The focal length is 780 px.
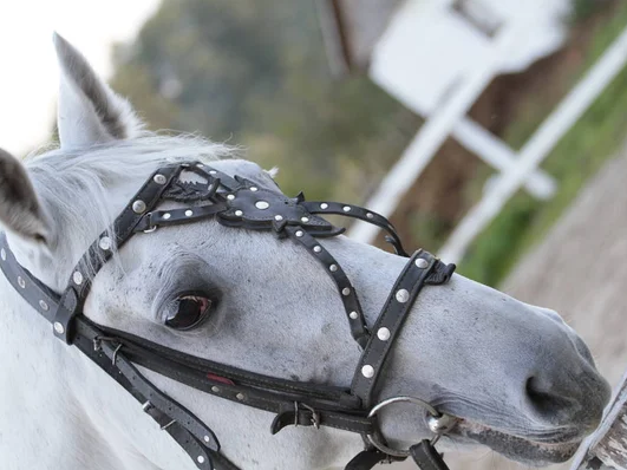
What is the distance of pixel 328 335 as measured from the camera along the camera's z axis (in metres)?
2.60

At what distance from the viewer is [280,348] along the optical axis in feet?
8.67

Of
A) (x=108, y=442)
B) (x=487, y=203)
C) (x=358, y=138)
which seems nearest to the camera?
(x=108, y=442)

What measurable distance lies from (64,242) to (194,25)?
39.3 meters

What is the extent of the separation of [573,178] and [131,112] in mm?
10245

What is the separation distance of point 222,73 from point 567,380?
37942 millimetres

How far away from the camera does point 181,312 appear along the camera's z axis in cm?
260

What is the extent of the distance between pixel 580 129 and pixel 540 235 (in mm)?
2854

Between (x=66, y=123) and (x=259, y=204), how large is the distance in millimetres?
1018

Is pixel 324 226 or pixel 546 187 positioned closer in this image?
pixel 324 226

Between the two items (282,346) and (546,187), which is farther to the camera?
(546,187)

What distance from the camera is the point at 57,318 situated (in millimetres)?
2797

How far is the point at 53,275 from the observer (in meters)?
2.85

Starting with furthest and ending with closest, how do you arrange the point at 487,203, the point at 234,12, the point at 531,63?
the point at 234,12 > the point at 531,63 > the point at 487,203

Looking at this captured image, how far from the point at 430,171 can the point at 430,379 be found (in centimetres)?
1426

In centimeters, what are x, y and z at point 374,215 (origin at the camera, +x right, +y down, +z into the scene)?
(23, -7, 292)

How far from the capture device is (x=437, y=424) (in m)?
2.48

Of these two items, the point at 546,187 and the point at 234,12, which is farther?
the point at 234,12

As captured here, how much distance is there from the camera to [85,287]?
109 inches

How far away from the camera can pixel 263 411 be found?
269cm

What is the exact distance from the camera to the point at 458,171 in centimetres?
1725

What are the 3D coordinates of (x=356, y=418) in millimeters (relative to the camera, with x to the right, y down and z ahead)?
(141, 611, 2585)

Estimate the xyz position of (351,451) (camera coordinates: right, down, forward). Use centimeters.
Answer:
(13, 77, 276)
